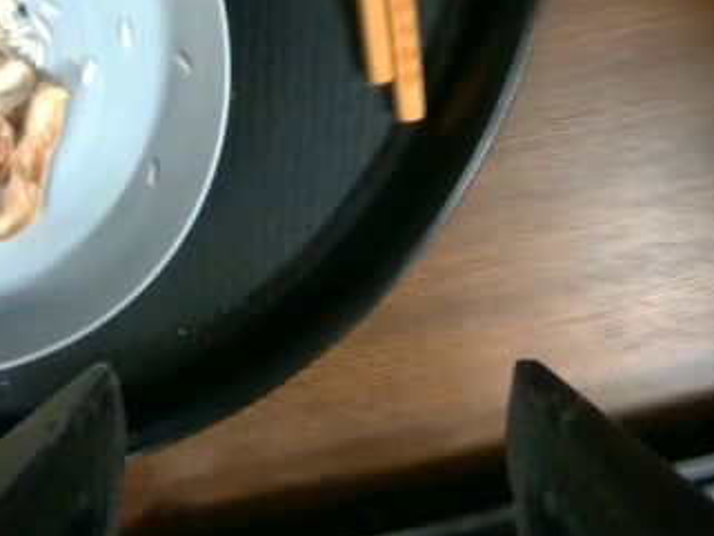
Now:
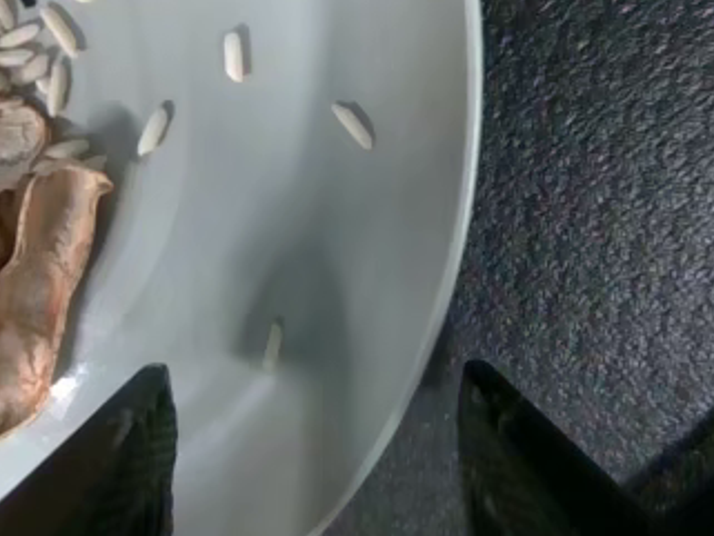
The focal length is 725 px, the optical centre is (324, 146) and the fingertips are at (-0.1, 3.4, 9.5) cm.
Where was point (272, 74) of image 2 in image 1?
[143, 41]
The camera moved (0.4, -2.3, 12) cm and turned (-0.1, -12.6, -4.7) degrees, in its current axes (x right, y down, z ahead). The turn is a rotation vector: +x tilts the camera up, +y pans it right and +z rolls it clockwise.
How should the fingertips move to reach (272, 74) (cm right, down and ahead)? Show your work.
Same point in image 1: (143, 41)
Lens distortion: small
Without the rotation = (143, 41) rotated by (0.1, 12.6, 4.7) degrees = (315, 35)
Disparity in x = 315 - 272 = 43 px
Pixels from centre = 315 - 324 = -9 px
Depth = (focal length * move right - pixels from centre * move ahead) / disparity = (725 * 0.4 - (-9) * 12) / 43 = (290 - (-108)) / 43 = 398 / 43 = 9.3 cm
Right of the camera = (x - centre x) * depth / focal length = (272 - 324) * 9.3 / 725 = -0.7 cm
Down from the camera = (y - centre y) * depth / focal length = (74 - 146) * 9.3 / 725 = -0.9 cm
Offset = (right, down, depth) - fingertips = (-0.7, -0.9, 9.3) - (-0.1, 3.4, 9.5) = (-0.6, -4.3, -0.2) cm
If I closed now, would that point be between the fingertips? no
